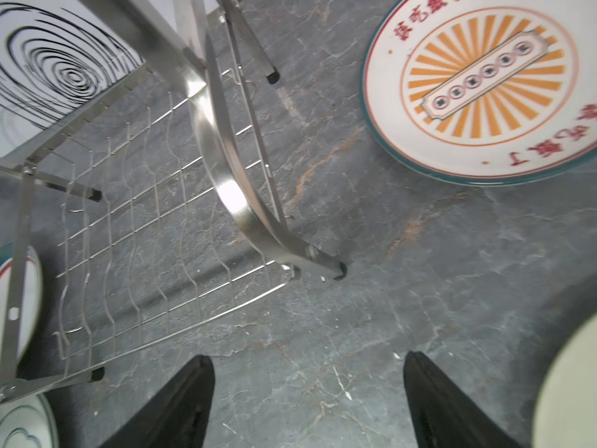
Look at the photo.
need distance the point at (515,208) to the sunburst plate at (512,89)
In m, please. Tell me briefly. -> approx 0.092 metres
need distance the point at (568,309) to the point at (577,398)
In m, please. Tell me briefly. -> approx 0.048 metres
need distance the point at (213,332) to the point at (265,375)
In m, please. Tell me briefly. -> approx 0.068 metres
